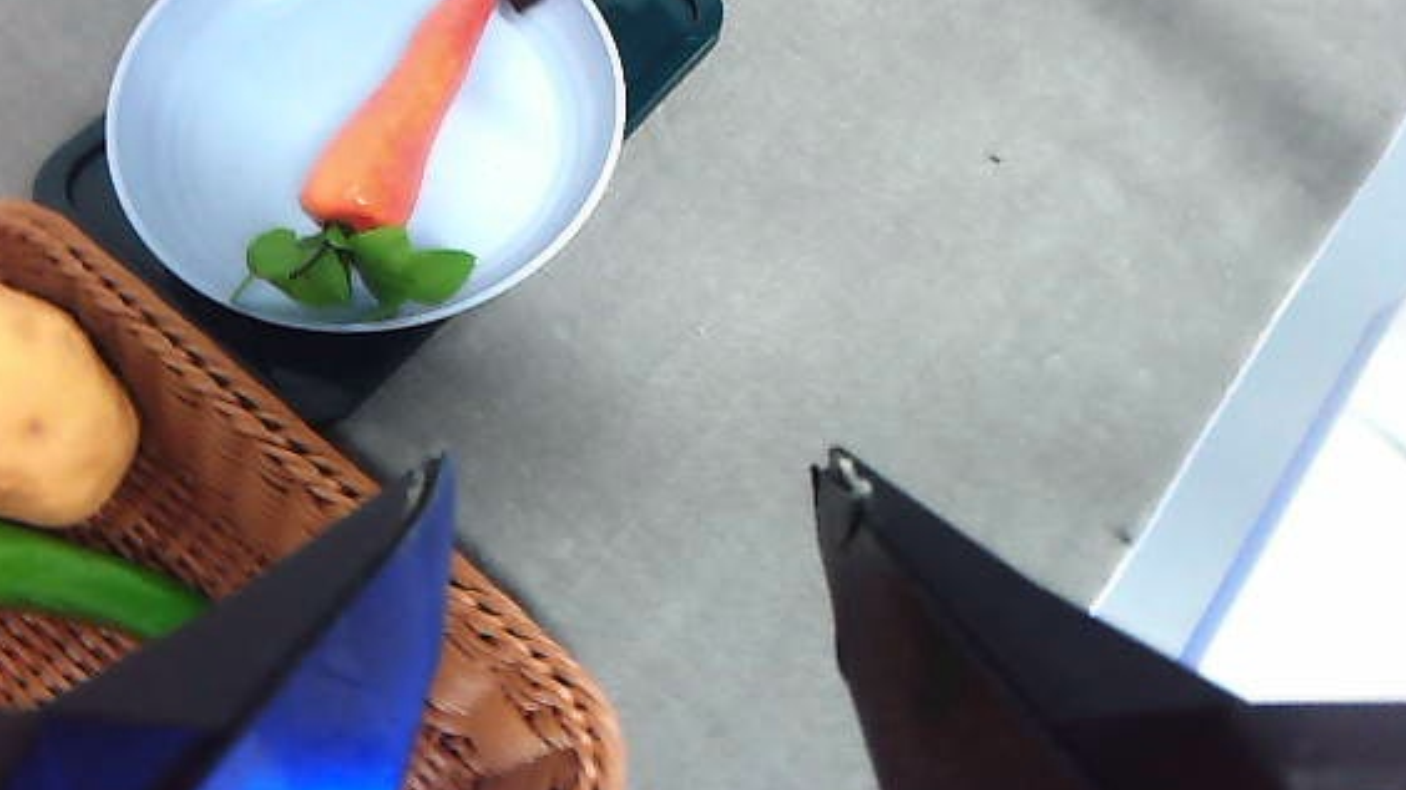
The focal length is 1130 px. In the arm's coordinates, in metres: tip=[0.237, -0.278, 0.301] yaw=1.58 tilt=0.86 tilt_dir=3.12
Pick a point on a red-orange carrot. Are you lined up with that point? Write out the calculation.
Red-orange carrot: pixel (400, 113)
Where the gripper would land if lowered straight down: (617, 755)
Offset right in the image ≈ -0.085 m
Offset up in the image ≈ 0.231 m
Image right, in the arm's axes = (cos(yaw), sin(yaw)) = (cos(1.58), sin(1.58)) = (-0.009, 1.000)
Image up, in the arm's axes = (-sin(yaw), cos(yaw)) = (-1.000, -0.009)
Move = offset right × image right + offset up × image up = -0.085 × (-0.009, 1.000) + 0.231 × (-1.000, -0.009) = (-0.230, -0.087) m
Goal = tip + move = (0.237, -0.278) + (-0.230, -0.087) = (0.007, -0.365) m
Length of the move = √((-0.230)² + (-0.087)²) = 0.246 m
Lined up (within 0.02 m)? 0.246 ≥ 0.02, so no
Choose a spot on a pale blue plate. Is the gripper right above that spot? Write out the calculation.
Pale blue plate: pixel (223, 63)
Where the gripper would land if lowered straight down: (617, 755)
Offset right in the image ≈ -0.167 m
Offset up in the image ≈ 0.275 m
Image right, in the arm's axes = (cos(yaw), sin(yaw)) = (cos(1.58), sin(1.58)) = (-0.009, 1.000)
Image up, in the arm's axes = (-sin(yaw), cos(yaw)) = (-1.000, -0.009)
Move = offset right × image right + offset up × image up = -0.167 × (-0.009, 1.000) + 0.275 × (-1.000, -0.009) = (-0.273, -0.169) m
Goal = tip + move = (0.237, -0.278) + (-0.273, -0.169) = (-0.036, -0.447) m
Length of the move = √((-0.273)² + (-0.169)²) = 0.321 m
Lined up (within 0.02 m)? 0.321 ≥ 0.02, so no
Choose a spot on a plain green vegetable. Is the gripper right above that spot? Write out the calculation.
Plain green vegetable: pixel (21, 566)
Where the gripper would land if lowered straight down: (617, 755)
Offset right in the image ≈ -0.185 m
Offset up in the image ≈ 0.056 m
Image right, in the arm's axes = (cos(yaw), sin(yaw)) = (cos(1.58), sin(1.58)) = (-0.009, 1.000)
Image up, in the arm's axes = (-sin(yaw), cos(yaw)) = (-1.000, -0.009)
Move = offset right × image right + offset up × image up = -0.185 × (-0.009, 1.000) + 0.056 × (-1.000, -0.009) = (-0.054, -0.186) m
Goal = tip + move = (0.237, -0.278) + (-0.054, -0.186) = (0.183, -0.464) m
Length of the move = √((-0.054)² + (-0.186)²) = 0.194 m
Lined up (within 0.02 m)? 0.194 ≥ 0.02, so no
